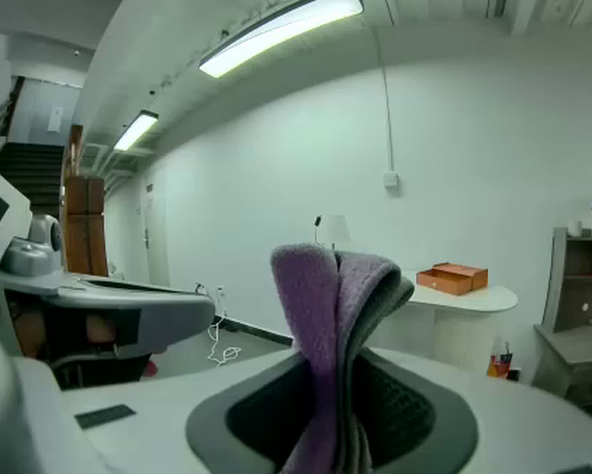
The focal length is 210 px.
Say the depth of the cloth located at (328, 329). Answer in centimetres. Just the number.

8.9

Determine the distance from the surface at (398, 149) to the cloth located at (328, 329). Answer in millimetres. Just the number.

1369

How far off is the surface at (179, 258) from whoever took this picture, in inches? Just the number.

111.7

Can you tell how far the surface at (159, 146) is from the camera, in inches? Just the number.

125.7

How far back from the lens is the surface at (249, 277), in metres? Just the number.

1.999

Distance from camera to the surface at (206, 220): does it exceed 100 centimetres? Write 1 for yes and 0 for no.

1

